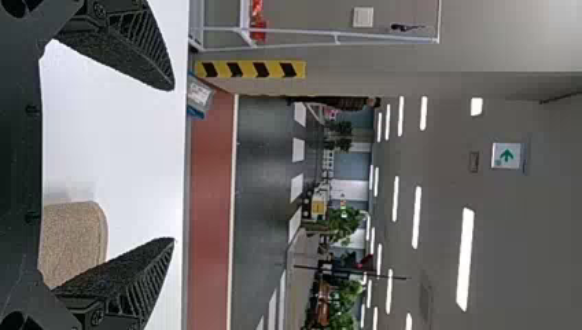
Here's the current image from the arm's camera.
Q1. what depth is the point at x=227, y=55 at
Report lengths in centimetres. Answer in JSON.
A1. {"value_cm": 205.1}

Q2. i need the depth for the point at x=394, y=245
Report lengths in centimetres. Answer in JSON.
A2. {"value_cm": 807.7}

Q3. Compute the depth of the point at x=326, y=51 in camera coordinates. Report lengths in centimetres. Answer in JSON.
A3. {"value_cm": 193.9}

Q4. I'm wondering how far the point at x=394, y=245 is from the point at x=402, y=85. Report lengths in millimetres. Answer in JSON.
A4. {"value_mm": 6796}

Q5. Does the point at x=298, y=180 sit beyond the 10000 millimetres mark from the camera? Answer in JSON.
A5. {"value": false}

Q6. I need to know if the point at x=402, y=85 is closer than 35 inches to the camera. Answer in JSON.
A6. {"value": false}

